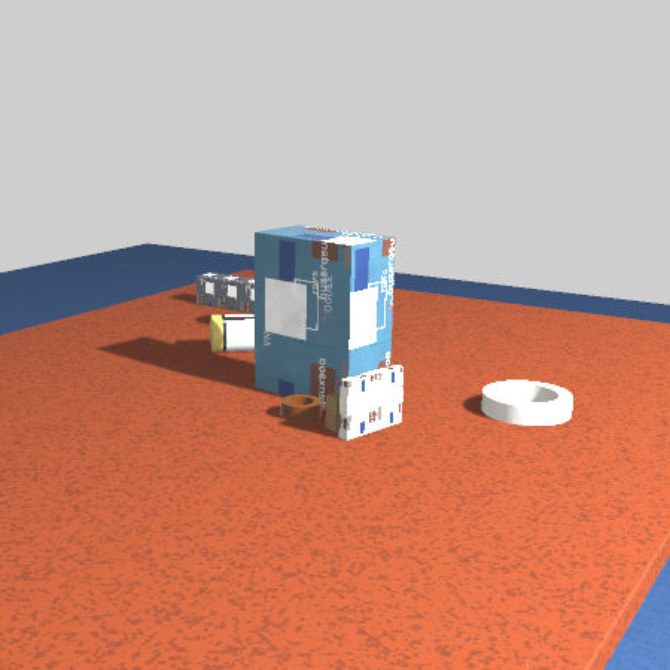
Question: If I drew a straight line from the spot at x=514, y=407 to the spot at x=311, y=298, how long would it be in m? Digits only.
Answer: 0.282

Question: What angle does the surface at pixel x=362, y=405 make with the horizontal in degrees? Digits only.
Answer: 90

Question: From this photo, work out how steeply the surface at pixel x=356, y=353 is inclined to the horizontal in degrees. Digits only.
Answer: 90

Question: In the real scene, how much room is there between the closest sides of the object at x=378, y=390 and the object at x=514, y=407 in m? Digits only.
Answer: 0.114

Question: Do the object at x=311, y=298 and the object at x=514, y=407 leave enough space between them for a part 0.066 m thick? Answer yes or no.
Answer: yes

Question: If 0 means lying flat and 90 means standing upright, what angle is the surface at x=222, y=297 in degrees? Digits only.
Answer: 90

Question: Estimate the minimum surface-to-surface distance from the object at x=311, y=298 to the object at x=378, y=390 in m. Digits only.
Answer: 0.055

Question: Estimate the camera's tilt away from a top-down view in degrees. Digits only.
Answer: 76

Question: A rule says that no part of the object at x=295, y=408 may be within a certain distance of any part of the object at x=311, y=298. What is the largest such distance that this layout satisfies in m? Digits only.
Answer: 0.019

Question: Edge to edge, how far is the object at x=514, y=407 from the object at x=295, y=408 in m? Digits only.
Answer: 0.205

